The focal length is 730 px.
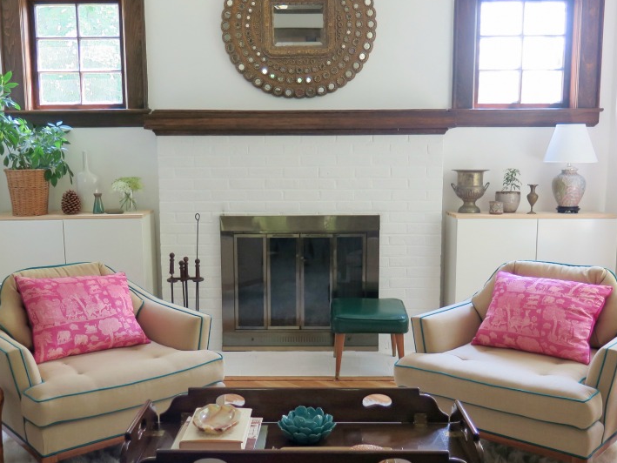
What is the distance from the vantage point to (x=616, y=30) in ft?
15.4

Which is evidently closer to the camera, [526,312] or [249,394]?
[249,394]

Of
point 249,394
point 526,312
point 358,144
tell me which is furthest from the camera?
point 358,144

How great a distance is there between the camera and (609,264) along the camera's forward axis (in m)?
4.53

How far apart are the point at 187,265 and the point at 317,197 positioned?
0.92 m

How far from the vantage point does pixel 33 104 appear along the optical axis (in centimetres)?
479

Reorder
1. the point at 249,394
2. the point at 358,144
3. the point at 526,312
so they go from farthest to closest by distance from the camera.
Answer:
the point at 358,144
the point at 526,312
the point at 249,394

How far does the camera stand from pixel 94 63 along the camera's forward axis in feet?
15.7

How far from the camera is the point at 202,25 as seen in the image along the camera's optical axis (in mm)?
4663

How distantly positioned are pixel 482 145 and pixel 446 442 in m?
2.94

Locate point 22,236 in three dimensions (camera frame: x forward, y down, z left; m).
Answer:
(4.39, 0.03, 1.74)

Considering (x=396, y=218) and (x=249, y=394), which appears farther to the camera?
(x=396, y=218)

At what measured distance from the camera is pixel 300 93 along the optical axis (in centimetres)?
467

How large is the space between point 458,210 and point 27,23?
3.03 m

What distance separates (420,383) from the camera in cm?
300

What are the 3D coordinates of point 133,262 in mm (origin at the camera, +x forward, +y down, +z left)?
(4444, 190, 1074)

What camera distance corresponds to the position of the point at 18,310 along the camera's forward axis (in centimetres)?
306

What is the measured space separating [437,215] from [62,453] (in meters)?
2.79

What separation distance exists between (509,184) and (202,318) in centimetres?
241

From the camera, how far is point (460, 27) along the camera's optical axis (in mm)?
4658

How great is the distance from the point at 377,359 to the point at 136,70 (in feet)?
7.82

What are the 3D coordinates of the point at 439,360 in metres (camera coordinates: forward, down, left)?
(3.00, 0.54, -0.54)

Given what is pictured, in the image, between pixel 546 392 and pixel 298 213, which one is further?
pixel 298 213
